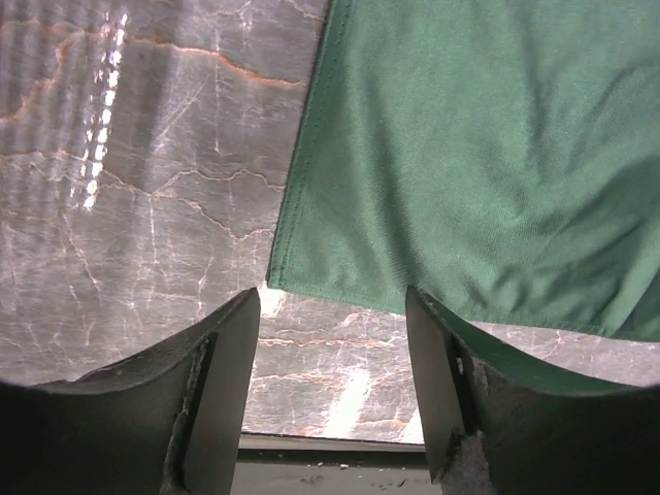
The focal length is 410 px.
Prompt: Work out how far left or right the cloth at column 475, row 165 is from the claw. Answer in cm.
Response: Right: 7.0 cm.

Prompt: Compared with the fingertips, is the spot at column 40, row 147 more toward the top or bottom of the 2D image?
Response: Top.

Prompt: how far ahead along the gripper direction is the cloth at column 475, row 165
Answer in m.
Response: Roughly 0.076 m.

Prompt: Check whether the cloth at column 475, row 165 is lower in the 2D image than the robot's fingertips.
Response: No.

